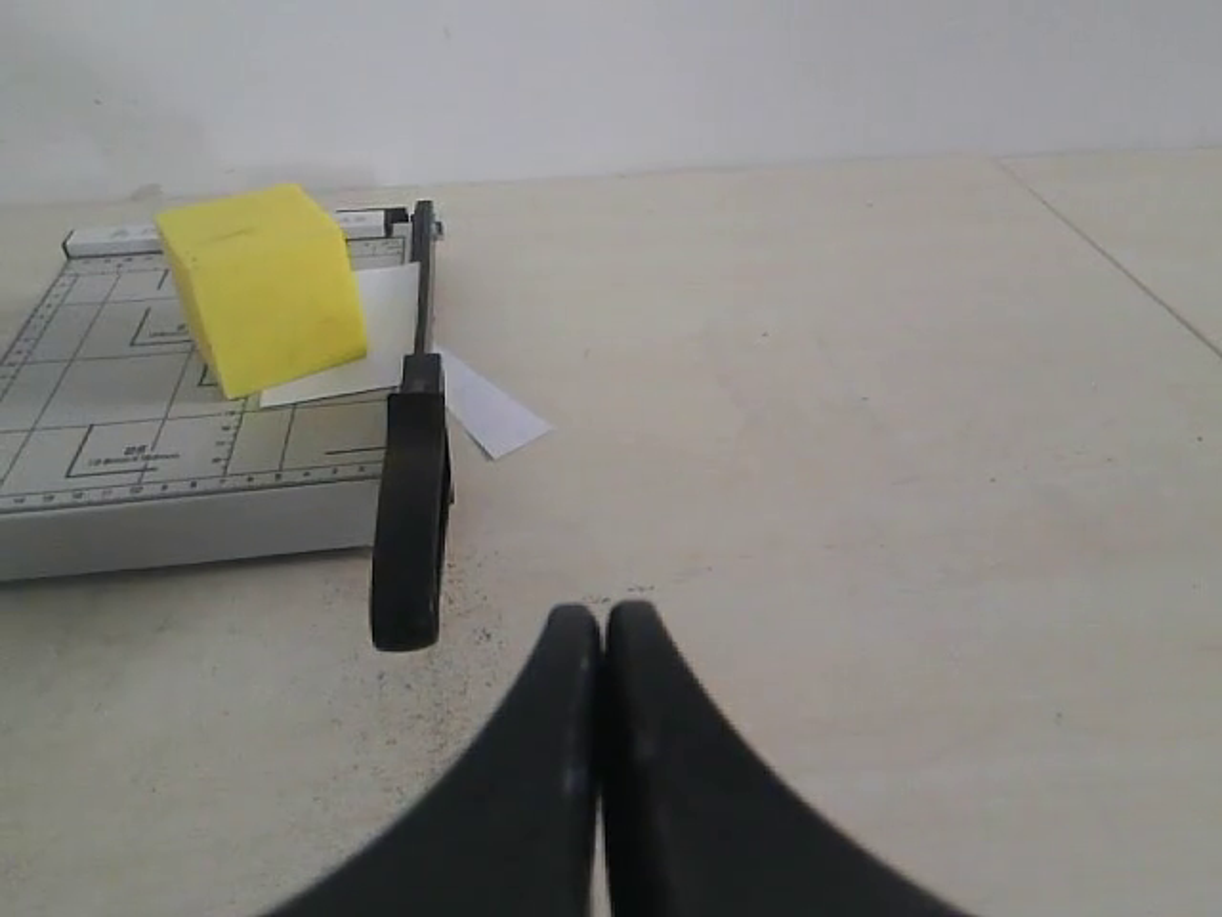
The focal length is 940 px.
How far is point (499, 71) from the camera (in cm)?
61.6
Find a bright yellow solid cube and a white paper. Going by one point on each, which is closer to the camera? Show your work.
Bright yellow solid cube: at (260, 266), depth ≈ 37.0 cm
White paper: at (493, 419), depth ≈ 44.1 cm
Depths: 37.0 < 44.1
Answer: bright yellow solid cube
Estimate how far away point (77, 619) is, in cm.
34.8
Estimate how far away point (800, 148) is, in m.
0.67
